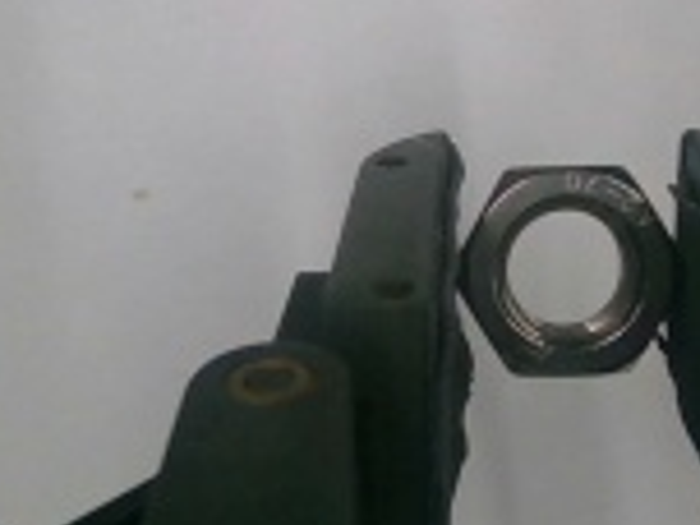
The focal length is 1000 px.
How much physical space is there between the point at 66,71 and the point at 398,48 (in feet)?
0.157

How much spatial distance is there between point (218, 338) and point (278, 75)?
3.9 cm

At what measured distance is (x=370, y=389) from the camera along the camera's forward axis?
7.2 cm

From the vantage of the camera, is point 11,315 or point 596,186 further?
point 11,315

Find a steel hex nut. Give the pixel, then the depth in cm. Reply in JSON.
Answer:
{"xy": [568, 269], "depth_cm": 14.2}

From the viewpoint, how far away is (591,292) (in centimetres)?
14.2

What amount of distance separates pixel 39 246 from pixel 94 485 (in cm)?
3.5

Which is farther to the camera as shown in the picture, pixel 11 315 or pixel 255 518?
pixel 11 315

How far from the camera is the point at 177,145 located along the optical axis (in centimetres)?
14.8

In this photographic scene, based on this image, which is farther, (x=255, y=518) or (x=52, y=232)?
(x=52, y=232)

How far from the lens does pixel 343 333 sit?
7.2cm

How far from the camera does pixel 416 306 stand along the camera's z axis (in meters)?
0.071

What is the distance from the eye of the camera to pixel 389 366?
0.071m

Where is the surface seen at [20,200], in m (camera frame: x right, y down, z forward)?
(-0.046, -0.009, 0.149)

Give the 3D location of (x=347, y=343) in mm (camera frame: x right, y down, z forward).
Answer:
(0, 6, 72)

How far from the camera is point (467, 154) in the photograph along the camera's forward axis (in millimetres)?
146

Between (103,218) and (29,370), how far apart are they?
0.023 m

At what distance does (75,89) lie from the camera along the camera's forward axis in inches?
5.84
